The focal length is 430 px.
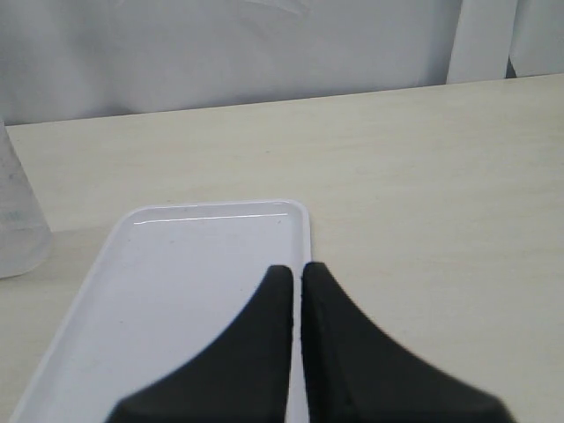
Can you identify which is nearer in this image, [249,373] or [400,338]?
[249,373]

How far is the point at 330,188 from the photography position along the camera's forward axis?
1.594 ft

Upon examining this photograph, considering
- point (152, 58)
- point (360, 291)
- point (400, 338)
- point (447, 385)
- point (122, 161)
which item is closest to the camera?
point (447, 385)

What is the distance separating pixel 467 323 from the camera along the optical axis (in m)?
0.323

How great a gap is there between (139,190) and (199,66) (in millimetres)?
260

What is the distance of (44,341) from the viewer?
1.124 feet

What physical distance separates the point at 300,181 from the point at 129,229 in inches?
7.58

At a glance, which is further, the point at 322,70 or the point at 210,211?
the point at 322,70

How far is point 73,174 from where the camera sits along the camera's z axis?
56.2 cm

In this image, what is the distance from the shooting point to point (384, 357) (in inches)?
2.75

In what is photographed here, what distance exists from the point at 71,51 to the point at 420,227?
56.9cm

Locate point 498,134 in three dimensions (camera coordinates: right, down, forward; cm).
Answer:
(27.7, -7.6, 55.8)

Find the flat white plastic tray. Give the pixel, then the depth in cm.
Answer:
(202, 264), 39.8 cm

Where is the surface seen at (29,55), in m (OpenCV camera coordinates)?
(-0.380, -0.210, 0.663)

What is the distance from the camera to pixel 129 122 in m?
0.686

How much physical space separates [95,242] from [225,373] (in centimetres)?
41.6

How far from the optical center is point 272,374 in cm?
6.4

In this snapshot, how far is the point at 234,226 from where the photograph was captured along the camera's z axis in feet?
1.445
